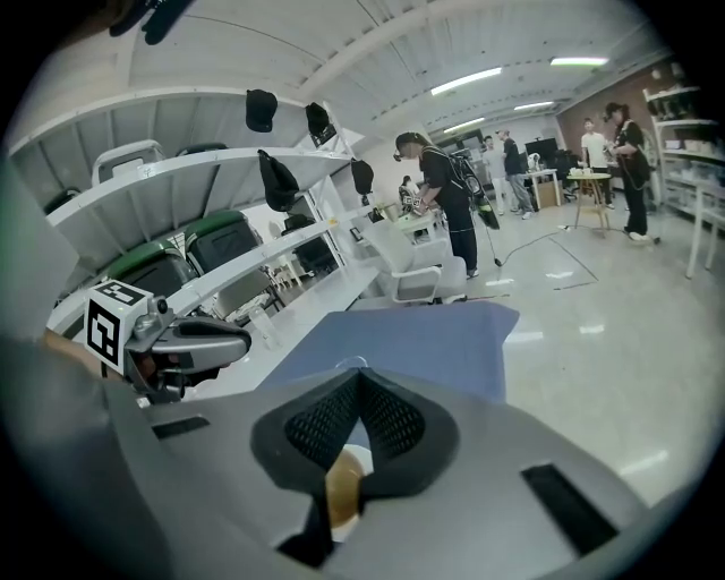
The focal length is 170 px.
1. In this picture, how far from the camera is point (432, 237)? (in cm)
~136.6 centimeters
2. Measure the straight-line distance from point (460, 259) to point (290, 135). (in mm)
~1666 millimeters
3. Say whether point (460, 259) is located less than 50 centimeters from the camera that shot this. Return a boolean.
false
